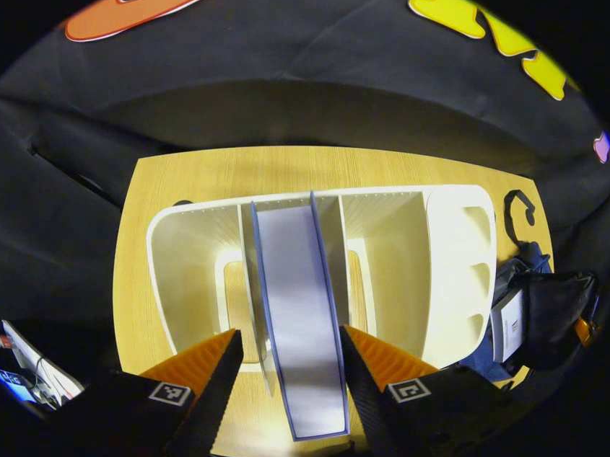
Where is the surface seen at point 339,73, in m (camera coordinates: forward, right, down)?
(0.231, 0.049, -0.229)

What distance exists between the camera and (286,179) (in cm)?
35.1

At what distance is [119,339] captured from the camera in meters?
0.24

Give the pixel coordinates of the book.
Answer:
(300, 320)

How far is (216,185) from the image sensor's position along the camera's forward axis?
0.34 m

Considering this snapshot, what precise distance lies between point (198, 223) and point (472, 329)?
1.059 ft

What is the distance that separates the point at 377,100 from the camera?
0.28 meters

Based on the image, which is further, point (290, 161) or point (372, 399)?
point (290, 161)

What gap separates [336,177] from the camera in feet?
1.19

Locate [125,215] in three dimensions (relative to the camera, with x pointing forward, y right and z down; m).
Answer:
(0.307, -0.308, -0.028)

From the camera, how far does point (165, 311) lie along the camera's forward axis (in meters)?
0.15

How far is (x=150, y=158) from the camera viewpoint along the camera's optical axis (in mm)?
341

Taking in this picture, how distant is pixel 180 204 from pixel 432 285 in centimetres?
35.8

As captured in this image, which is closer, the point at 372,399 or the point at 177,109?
the point at 372,399

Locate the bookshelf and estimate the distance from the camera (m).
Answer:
(459, 262), 0.186 m

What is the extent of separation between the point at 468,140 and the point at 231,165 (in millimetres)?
465

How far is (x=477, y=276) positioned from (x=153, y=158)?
0.54m

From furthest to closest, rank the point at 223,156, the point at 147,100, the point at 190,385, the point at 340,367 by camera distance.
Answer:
the point at 223,156 > the point at 147,100 > the point at 340,367 > the point at 190,385

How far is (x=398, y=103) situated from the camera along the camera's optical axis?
0.28m
